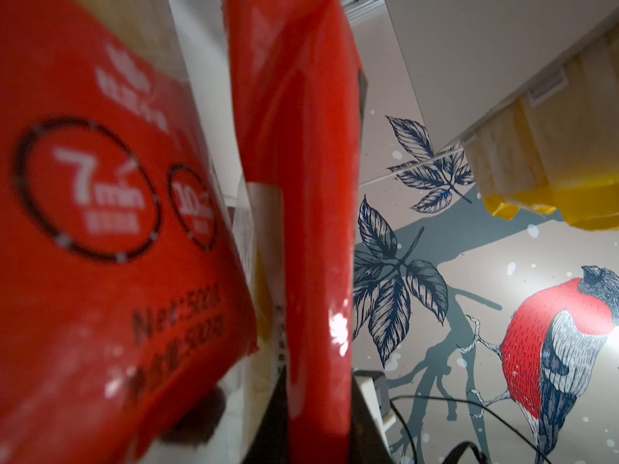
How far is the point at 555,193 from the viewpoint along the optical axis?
0.470 feet

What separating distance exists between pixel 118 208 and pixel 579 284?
2.263 ft

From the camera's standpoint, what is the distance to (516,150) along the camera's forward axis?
6.38 inches

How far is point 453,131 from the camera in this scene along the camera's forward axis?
209 mm

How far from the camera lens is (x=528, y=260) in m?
0.485

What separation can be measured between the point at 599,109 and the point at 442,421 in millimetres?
620

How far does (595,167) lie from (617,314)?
587mm

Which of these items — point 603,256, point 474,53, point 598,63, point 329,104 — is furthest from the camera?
point 603,256

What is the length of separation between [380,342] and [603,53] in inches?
21.00

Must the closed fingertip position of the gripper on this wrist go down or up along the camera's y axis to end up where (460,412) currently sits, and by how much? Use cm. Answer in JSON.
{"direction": "down", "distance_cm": 29.4}

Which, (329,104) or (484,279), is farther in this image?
(484,279)

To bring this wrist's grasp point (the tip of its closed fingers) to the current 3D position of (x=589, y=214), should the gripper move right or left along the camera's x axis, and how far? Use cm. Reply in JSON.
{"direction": "right", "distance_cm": 14.2}

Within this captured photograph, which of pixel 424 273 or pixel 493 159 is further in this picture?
pixel 424 273

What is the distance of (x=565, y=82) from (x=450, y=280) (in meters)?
0.456

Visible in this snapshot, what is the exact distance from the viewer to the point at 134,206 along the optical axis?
0.047 meters

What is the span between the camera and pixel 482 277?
50.2cm

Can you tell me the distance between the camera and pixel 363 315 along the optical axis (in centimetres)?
55.2

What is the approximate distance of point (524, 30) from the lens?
0.115 meters

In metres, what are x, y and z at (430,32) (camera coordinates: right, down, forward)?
(0.094, -0.145, 0.198)

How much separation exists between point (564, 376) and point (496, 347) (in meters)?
0.130

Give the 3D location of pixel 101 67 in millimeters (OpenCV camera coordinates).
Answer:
(-39, -29, 49)

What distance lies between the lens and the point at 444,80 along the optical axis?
0.650 ft

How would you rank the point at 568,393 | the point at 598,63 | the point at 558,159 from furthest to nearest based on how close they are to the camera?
the point at 568,393, the point at 558,159, the point at 598,63

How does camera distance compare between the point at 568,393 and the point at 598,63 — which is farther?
the point at 568,393

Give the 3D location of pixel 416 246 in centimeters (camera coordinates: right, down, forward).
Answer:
(21.4, 2.7, 52.0)

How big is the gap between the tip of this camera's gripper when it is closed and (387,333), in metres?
0.501

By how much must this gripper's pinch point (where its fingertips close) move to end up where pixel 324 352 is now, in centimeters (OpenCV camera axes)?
(0.2, -2.5, -3.9)
